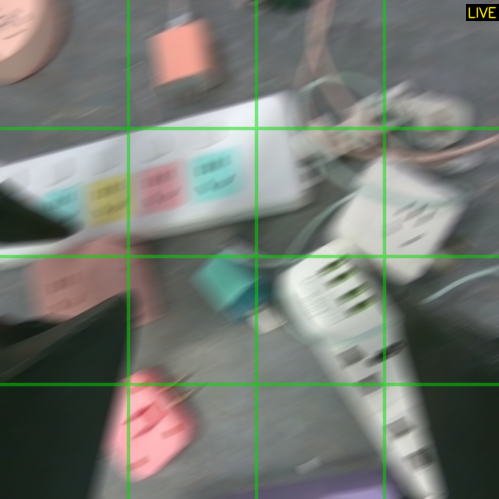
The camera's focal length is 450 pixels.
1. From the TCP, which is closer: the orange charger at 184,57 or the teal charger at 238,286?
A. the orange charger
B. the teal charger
B.
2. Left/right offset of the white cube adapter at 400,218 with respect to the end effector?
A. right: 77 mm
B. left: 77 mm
A.
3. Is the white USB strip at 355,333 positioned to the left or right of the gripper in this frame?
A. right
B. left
A.
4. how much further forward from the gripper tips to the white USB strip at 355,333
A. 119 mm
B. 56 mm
B.
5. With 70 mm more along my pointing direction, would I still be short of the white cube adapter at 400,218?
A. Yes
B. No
A.
